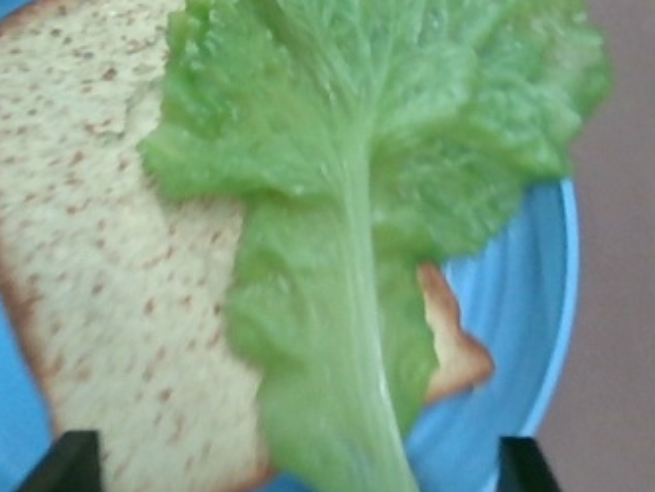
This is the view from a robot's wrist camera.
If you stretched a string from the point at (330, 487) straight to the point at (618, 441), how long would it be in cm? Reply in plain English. Roughly 10.8 cm in a straight line.
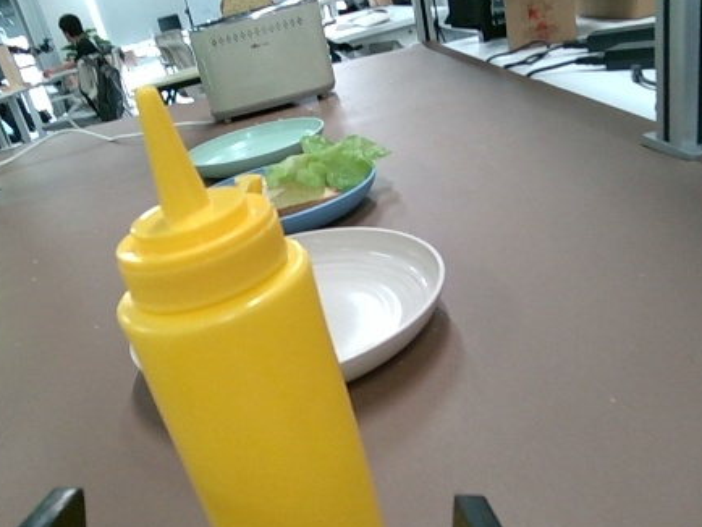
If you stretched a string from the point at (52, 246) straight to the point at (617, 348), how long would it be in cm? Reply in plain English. Roughly 60.8 cm in a straight line.
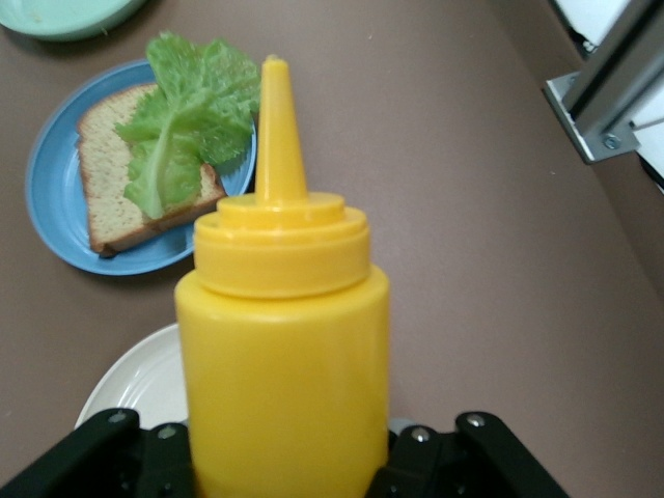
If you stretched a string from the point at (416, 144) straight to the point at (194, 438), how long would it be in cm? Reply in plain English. Roughly 31.0 cm in a straight line.
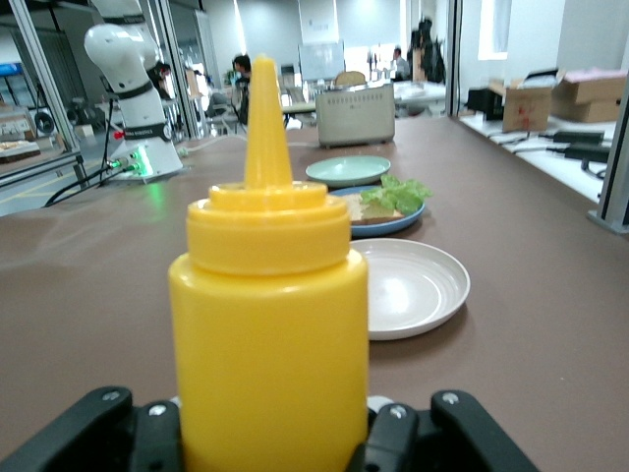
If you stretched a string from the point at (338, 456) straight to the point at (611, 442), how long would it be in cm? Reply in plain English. Roughly 27.4 cm in a straight line.
